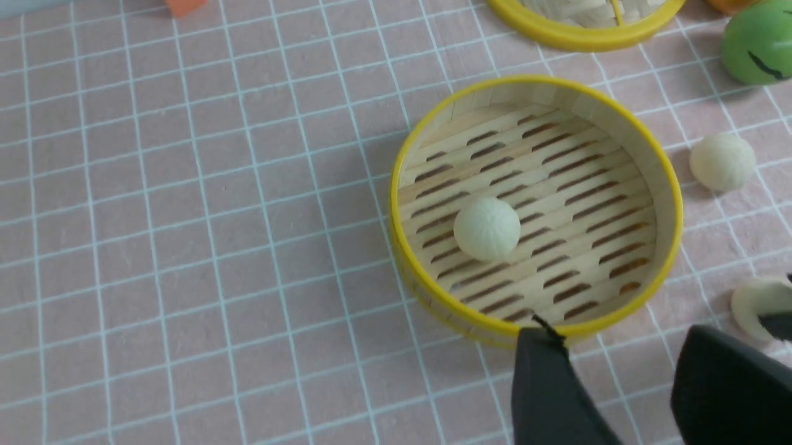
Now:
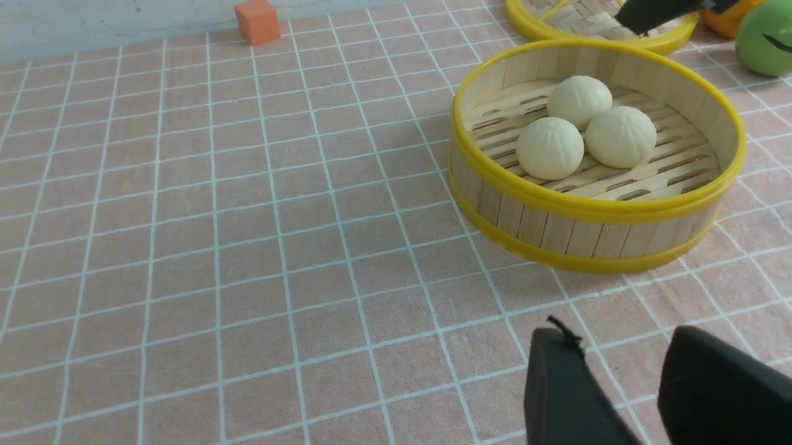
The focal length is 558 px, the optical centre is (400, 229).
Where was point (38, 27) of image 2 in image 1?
out of view
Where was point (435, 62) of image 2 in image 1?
[384, 48]
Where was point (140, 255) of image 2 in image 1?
[91, 326]
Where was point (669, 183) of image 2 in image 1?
[601, 261]
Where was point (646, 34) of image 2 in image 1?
[626, 18]
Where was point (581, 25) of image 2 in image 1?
[554, 3]
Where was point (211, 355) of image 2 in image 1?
[169, 440]
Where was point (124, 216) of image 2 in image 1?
[66, 278]
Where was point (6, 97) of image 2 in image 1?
out of view
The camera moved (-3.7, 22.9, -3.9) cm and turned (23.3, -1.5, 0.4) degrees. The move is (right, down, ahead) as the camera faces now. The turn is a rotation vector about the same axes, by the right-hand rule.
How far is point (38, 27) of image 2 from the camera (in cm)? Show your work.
Same point in image 1: out of view, so can't triangulate
Depth: about 58.8 cm
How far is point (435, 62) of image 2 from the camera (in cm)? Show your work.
Same point in image 1: (384, 48)
Lens distortion: small
Without the rotation = (384, 48) rotated by (-23.3, 1.5, -0.4) degrees = (399, 281)
Parallax in y = 281 - 62 = 219 px
Pixels from centre = 281 - 229 = 52 px
Depth = (focal length * move down - pixels from centre * move ahead) / parallax = (558 * 22.9 - 52 * (-3.9)) / 219 = (12778.2 - (-202.8)) / 219 = 12981 / 219 = 59.3 cm
